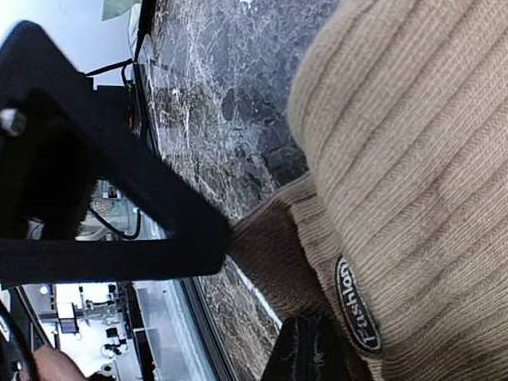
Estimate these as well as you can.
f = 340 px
<question>What offset, measured in the gripper's frame, separates the fingertips from the stitched label? No need to be exact.</question>
<answer>To get to the stitched label: 14 mm right, 16 mm up and 10 mm back.</answer>
